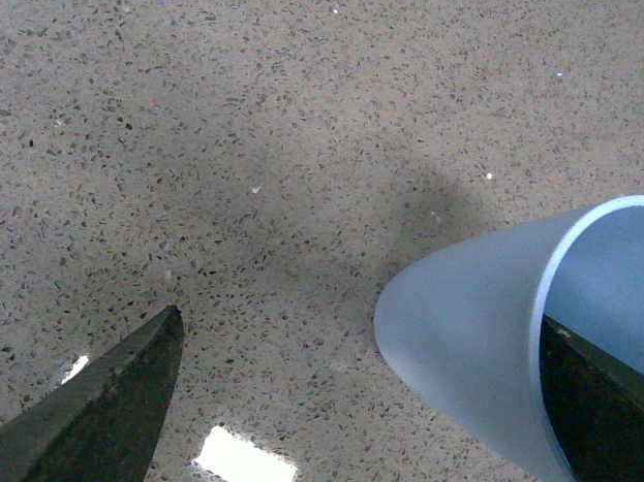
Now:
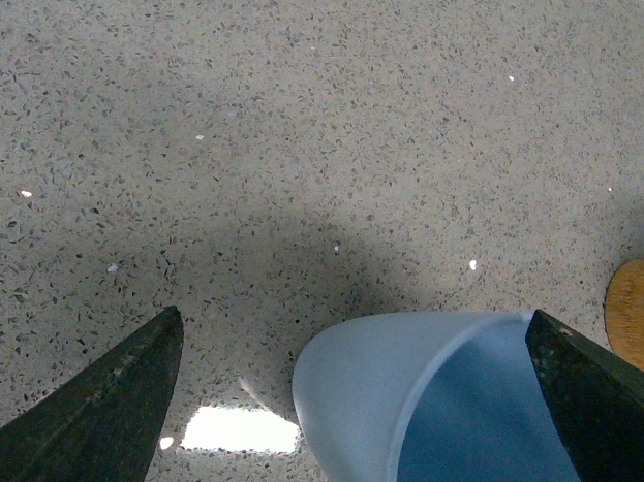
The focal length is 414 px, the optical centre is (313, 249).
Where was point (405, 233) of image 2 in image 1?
out of view
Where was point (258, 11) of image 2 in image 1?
out of view
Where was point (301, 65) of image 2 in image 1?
out of view
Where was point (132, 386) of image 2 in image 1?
on the gripper
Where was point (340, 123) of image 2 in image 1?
out of view
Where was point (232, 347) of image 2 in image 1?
hidden
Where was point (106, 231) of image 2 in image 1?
hidden
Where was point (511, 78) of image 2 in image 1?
out of view
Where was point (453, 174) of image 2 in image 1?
out of view
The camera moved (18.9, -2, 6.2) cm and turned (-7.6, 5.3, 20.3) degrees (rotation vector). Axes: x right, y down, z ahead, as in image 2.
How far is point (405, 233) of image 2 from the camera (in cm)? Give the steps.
Same point in image 1: out of view, so can't triangulate
Estimated depth: about 21.9 cm
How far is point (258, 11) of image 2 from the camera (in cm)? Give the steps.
Same point in image 1: out of view, so can't triangulate
Estimated depth: about 20.4 cm
